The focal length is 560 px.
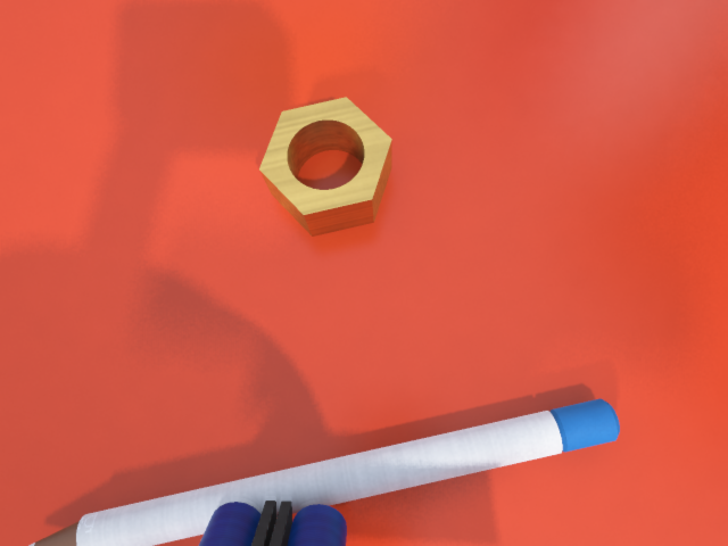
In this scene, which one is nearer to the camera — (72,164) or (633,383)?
(633,383)

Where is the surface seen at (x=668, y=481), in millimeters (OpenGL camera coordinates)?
(61, -42, -112)

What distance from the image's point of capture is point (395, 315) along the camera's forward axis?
12.5cm

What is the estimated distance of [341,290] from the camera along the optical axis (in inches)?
5.00

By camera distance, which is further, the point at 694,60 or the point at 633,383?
the point at 694,60

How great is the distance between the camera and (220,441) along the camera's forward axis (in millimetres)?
119

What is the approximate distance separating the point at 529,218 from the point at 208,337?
0.08 metres

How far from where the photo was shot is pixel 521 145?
13.5 cm

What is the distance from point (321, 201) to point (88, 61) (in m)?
0.08

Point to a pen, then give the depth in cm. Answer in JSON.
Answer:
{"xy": [352, 476], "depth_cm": 10.8}

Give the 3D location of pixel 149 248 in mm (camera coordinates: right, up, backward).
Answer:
(-51, 6, -132)

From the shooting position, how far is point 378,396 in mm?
120

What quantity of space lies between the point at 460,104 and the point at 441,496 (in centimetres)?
9.1

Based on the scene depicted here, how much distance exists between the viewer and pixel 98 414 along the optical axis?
122 millimetres

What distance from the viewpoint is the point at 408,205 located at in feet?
0.43

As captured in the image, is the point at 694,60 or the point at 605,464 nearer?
the point at 605,464

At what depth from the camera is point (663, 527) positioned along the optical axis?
0.11m

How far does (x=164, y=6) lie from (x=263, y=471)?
0.406 ft

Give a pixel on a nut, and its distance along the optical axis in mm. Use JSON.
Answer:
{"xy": [320, 137], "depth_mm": 131}
